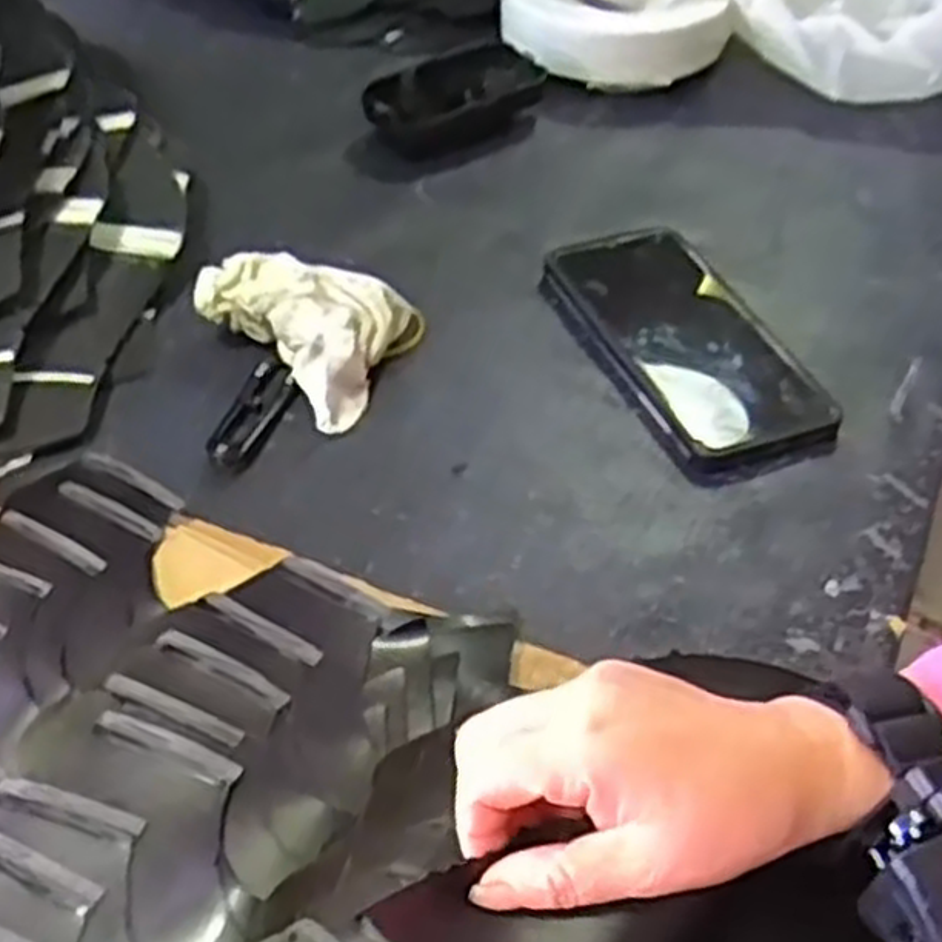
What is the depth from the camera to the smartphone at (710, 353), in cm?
52.9
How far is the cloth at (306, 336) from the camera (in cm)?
49.8
